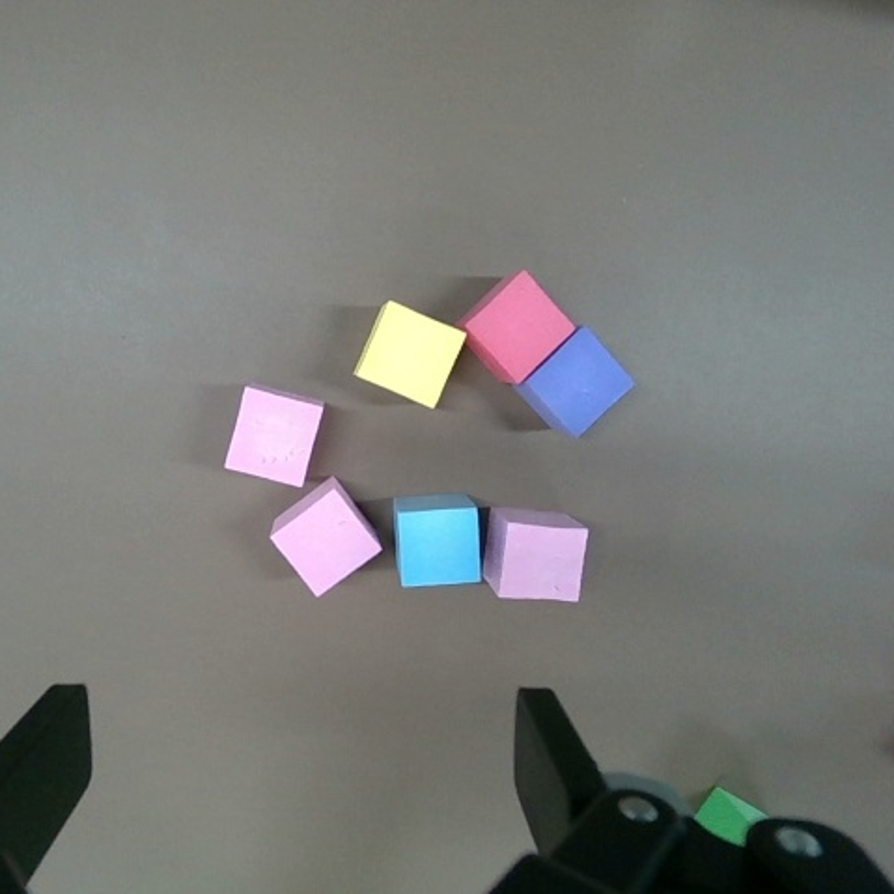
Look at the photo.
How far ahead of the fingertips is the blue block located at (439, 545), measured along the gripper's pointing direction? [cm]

38.8 cm.

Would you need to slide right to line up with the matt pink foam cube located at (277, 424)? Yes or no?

No.

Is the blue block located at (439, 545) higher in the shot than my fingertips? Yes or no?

Yes.

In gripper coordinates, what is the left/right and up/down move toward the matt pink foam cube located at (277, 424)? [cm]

Left by 4.2 cm, up by 5.2 cm.

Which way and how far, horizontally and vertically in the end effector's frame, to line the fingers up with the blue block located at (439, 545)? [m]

Right by 0.080 m, down by 0.041 m.

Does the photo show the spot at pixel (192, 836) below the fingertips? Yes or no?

Yes.

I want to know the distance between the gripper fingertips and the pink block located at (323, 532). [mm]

385 mm.

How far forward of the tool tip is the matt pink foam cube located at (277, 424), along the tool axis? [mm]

379 mm.

